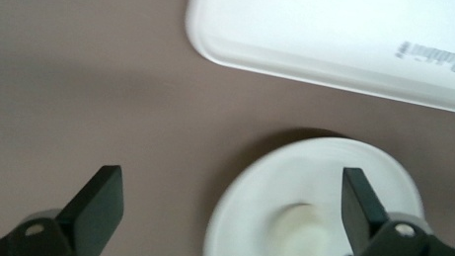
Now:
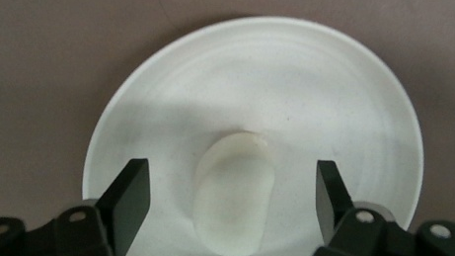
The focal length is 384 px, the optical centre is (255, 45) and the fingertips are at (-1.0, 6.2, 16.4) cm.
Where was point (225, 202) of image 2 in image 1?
[297, 254]
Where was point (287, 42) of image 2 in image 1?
[334, 147]
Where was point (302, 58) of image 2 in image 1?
[342, 155]
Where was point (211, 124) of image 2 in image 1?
[282, 200]
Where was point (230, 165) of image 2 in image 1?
[298, 228]
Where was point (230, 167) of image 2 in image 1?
[298, 229]
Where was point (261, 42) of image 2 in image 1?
[317, 149]
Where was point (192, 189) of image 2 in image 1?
[274, 245]
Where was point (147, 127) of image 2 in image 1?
[243, 205]
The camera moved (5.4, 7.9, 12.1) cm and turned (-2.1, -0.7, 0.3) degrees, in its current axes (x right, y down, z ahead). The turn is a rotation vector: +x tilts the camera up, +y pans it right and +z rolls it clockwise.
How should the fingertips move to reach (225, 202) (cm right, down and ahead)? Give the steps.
Same point in image 1: (297, 254)
Lens distortion: small
Corrected for the turn = (297, 254) rotated by (2.1, 0.7, -0.3) degrees = (302, 236)
Shift in x = 302 - 225 = 77 px
Pixels from centre = 302 - 255 = 47 px
Depth = (focal length * move right - pixels from centre * move ahead) / shift = (384 * 5.4 - 47 * 12.1) / 77 = (2073.6 - 568.7) / 77 = 1504.9 / 77 = 19.5 cm
Right of the camera = (x - centre x) * depth / focal length = (225 - 255) * 19.5 / 384 = -1.5 cm
Down from the camera = (y - centre y) * depth / focal length = (202 - 45) * 19.5 / 384 = 8.0 cm
From the fingertips = (right, down, depth) - fingertips = (-1.5, 8.0, 19.5) - (-1.0, 6.2, 16.4) = (-0.5, 1.8, 3.1) cm
Would the fingertips close on that exact spot? no
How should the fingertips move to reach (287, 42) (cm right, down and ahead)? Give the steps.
Same point in image 1: (334, 147)
Lens distortion: small
Corrected for the turn = (334, 147) rotated by (2.1, 0.7, -0.3) degrees = (339, 132)
Shift in y = 132 - 42 = 90 px
Pixels from centre = 132 - 45 = 87 px
Depth = (focal length * move down - pixels from centre * move ahead) / shift = (384 * 7.9 - 87 * 12.1) / 90 = (3033.6 - 1052.7) / 90 = 1980.9 / 90 = 22.0 cm
Right of the camera = (x - centre x) * depth / focal length = (287 - 255) * 22.0 / 384 = 1.8 cm
Down from the camera = (y - centre y) * depth / focal length = (42 - 45) * 22.0 / 384 = -0.2 cm
From the fingertips = (right, down, depth) - fingertips = (1.8, -0.2, 22.0) - (-1.0, 6.2, 16.4) = (2.8, -6.4, 5.6) cm
Would the fingertips close on that exact spot? no
